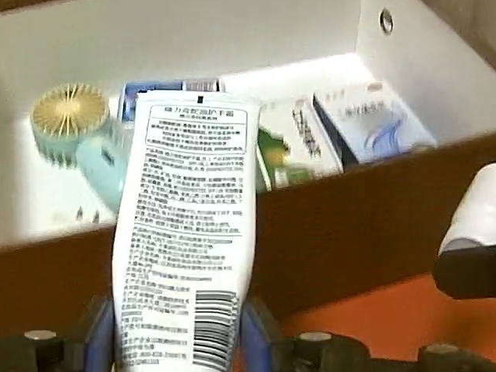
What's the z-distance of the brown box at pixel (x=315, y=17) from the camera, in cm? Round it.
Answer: 49cm
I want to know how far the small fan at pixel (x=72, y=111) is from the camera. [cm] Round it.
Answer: 43cm
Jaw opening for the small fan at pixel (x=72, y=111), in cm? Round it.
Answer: 6cm
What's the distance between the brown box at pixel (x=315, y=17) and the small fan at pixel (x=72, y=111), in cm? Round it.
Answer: 22cm
